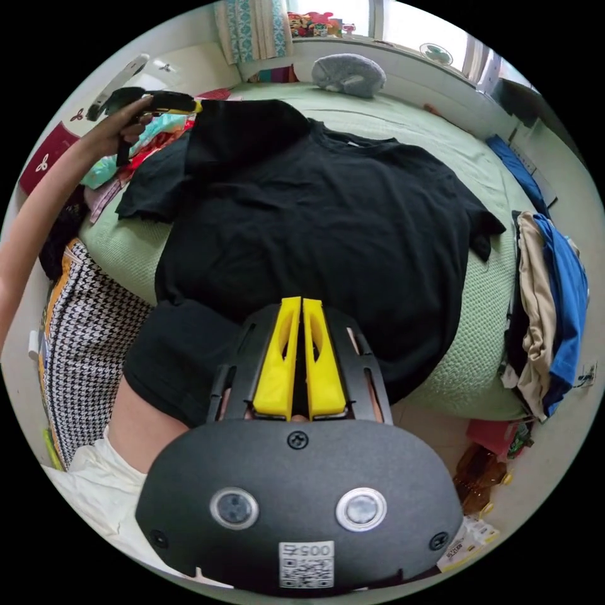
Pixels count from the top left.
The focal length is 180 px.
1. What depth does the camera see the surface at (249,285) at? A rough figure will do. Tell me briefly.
Relative to the camera, the surface at (249,285) sits at a depth of 8 in.
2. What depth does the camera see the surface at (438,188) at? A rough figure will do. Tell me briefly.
Relative to the camera, the surface at (438,188) sits at a depth of 9 in.
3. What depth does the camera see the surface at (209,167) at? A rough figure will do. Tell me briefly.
Relative to the camera, the surface at (209,167) sits at a depth of 9 in.
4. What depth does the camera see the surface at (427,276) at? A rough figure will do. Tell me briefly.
Relative to the camera, the surface at (427,276) sits at a depth of 7 in.
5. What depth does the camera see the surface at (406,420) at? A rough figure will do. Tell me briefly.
Relative to the camera, the surface at (406,420) sits at a depth of 22 in.
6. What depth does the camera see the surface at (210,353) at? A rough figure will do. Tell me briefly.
Relative to the camera, the surface at (210,353) sits at a depth of 6 in.
